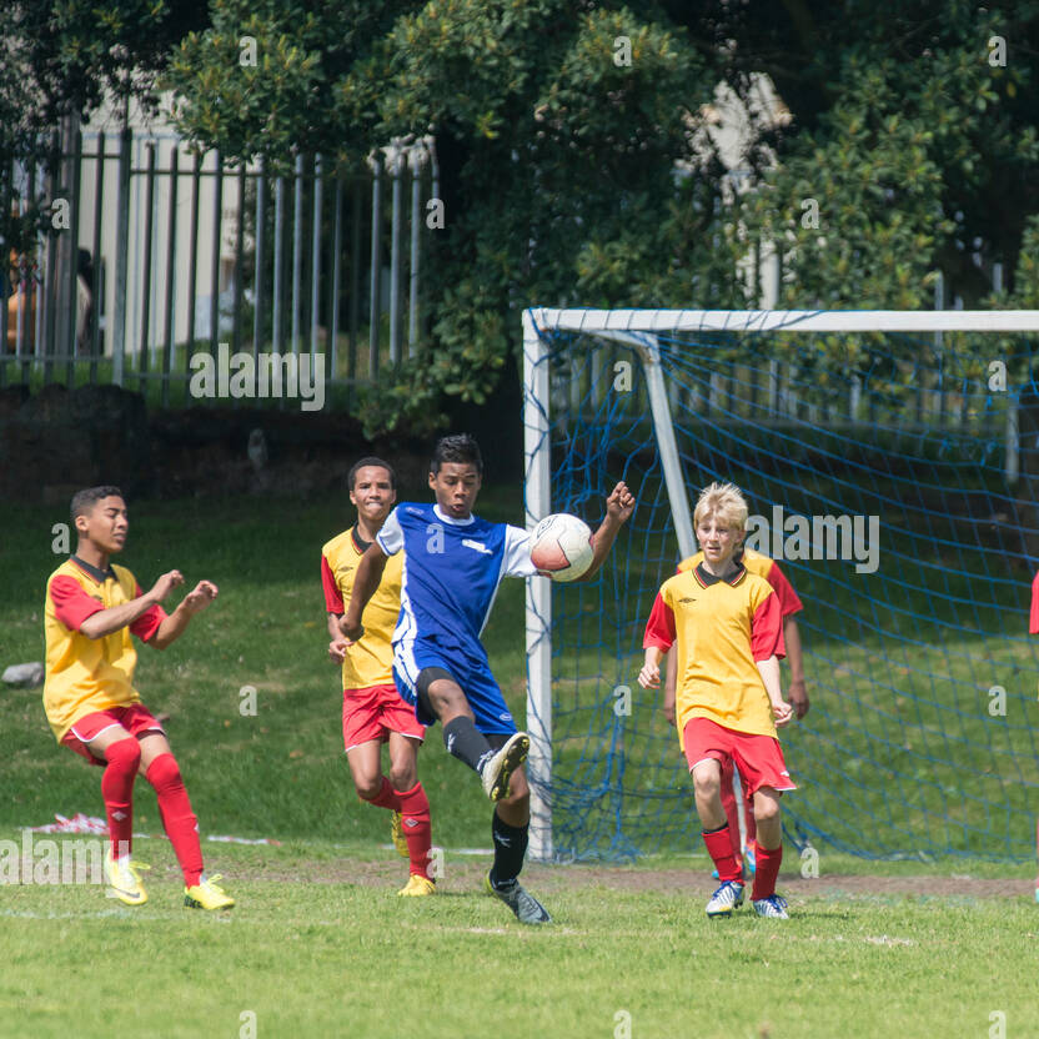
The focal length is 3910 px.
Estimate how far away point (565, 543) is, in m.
14.453
